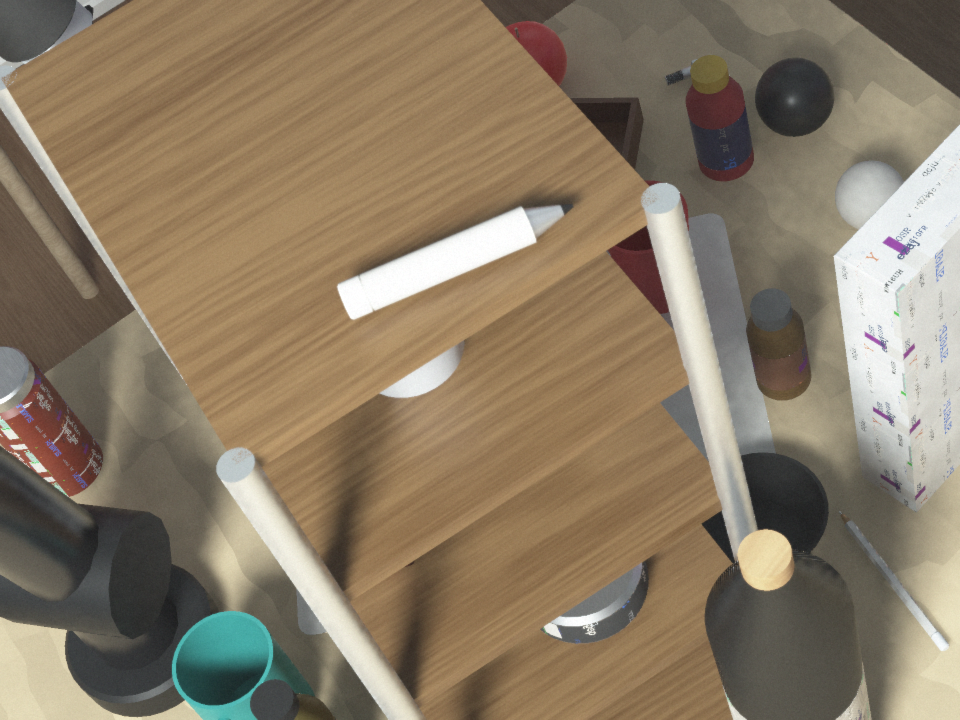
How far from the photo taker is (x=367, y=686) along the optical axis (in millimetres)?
1018

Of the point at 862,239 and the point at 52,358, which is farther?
the point at 52,358

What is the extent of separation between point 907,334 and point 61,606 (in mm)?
610

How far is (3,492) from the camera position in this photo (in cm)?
118.8

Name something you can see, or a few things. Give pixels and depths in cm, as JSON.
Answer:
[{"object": "bottle", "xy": [718, 121], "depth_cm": 152.1}, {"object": "pencil", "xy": [895, 584], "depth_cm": 134.2}]

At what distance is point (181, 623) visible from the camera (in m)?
1.430

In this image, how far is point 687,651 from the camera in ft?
3.948

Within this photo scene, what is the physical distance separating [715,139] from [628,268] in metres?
0.152

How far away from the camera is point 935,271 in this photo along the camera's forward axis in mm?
1170

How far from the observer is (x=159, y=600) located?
1.366m

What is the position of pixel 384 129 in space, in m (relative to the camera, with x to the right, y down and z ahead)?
(-0.047, -0.114, 0.926)

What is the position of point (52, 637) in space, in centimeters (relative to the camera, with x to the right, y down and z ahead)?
(-34.1, 22.2, 149.2)

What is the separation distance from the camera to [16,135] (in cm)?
293.9

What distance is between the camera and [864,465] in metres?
1.383

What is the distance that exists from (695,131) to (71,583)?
0.628 metres

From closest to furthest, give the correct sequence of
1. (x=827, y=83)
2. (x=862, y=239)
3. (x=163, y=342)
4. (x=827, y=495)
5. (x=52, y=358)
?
(x=163, y=342) → (x=862, y=239) → (x=827, y=495) → (x=827, y=83) → (x=52, y=358)

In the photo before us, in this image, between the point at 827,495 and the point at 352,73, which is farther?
the point at 827,495

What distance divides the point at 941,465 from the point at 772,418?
143 mm
